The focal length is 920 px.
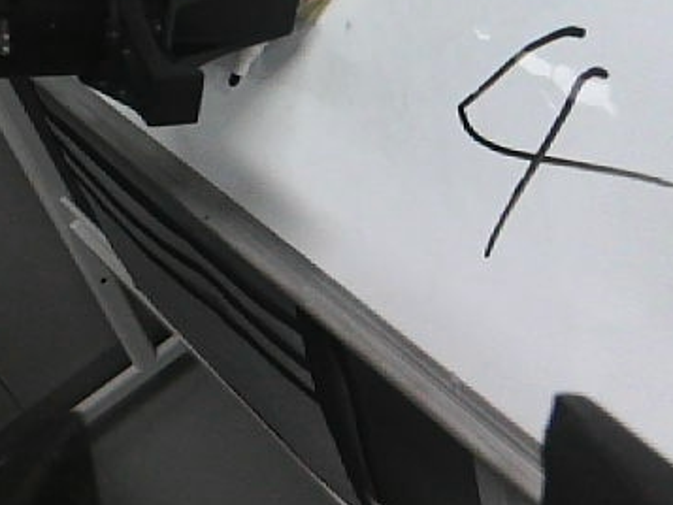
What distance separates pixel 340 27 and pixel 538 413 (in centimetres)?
18.3

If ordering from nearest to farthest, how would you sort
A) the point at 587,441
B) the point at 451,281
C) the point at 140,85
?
1. the point at 587,441
2. the point at 140,85
3. the point at 451,281

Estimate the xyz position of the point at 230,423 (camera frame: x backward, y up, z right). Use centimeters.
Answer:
(-141.6, -26.0, -16.1)

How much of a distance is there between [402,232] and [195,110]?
98 mm

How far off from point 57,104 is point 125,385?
90.0 centimetres

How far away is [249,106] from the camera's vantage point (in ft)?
1.454

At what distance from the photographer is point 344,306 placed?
1.300ft

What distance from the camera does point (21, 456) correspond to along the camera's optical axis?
3.84 inches

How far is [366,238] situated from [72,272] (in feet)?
3.130

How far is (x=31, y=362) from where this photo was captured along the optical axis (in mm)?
1314

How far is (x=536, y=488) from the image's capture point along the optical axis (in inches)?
12.91

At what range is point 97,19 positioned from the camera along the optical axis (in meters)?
0.334

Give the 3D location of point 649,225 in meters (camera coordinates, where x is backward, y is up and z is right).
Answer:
(-0.301, 0.009, 0.101)

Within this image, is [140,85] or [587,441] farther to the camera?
[140,85]

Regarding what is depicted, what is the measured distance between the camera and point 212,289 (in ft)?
2.291

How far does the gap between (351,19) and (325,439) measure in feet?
1.290

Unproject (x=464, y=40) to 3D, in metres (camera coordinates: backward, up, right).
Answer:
(-0.352, 0.081, 0.049)

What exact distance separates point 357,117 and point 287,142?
4.5cm

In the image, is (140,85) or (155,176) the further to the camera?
(155,176)

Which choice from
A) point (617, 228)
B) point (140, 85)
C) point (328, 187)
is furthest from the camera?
point (328, 187)

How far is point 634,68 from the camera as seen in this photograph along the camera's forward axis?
0.998 ft

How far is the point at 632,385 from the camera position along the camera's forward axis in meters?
0.306

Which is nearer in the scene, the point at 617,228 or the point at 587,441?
the point at 587,441
